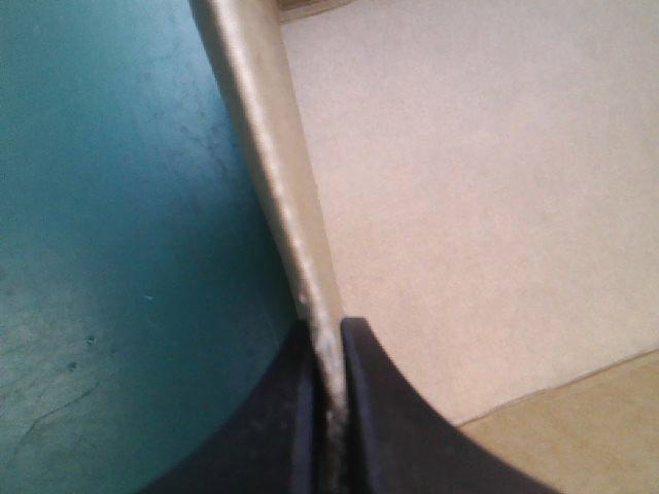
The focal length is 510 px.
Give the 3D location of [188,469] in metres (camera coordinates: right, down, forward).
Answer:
(-0.017, 0.031, 0.064)

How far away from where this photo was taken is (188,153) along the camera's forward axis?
22.1cm

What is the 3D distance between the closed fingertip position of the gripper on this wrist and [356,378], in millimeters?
32

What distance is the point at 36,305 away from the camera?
213 mm

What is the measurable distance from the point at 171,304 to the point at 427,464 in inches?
6.97

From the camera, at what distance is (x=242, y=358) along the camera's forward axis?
22.8 centimetres

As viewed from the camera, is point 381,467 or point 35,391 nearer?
point 381,467

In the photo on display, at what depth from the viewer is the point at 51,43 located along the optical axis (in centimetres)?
21.0

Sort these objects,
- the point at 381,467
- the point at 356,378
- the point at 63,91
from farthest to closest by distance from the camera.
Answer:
the point at 63,91 → the point at 356,378 → the point at 381,467

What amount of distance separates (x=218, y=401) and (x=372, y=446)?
0.174m

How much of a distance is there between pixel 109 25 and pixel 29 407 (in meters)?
0.163

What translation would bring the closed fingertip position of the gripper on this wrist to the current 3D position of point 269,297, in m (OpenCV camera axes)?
(-0.027, 0.003, 0.110)

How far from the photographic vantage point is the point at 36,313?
0.214 metres

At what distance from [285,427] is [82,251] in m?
0.171

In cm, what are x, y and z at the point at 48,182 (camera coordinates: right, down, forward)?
(-11.4, -1.6, 21.2)

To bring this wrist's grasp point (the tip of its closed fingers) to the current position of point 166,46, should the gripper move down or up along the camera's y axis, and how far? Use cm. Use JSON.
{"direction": "up", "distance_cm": 10.6}

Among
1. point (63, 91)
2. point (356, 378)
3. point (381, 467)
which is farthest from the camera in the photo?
point (63, 91)

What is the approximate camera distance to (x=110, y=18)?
0.702 ft

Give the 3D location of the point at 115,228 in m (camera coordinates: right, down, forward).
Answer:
(-0.089, 0.003, 0.217)

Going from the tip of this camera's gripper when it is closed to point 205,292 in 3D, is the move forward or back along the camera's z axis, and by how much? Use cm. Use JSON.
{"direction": "forward", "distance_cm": 10.4}

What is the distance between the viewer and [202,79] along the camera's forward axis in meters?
0.221

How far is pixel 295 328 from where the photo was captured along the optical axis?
0.360 ft

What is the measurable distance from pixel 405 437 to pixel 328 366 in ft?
0.098

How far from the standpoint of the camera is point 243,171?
22.5 cm

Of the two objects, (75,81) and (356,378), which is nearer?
(356,378)

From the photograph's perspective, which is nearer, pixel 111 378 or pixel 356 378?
pixel 356 378
